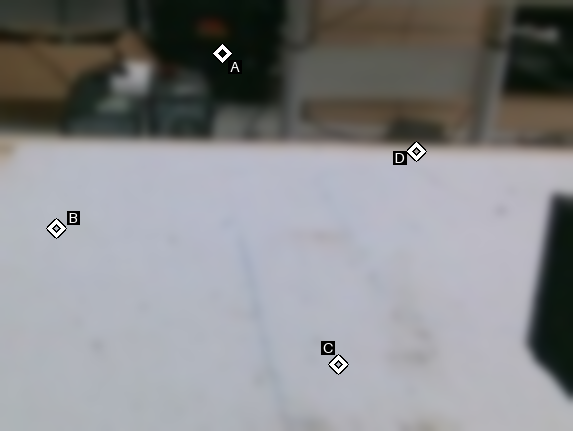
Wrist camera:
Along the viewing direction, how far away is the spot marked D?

Around 47.6 cm.

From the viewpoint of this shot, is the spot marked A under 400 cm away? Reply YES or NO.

YES.

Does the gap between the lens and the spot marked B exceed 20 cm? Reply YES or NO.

YES.

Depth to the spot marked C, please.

Around 25.5 cm.

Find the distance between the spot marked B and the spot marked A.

Around 241.8 cm.

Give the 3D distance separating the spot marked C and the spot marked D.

Around 24.9 cm.

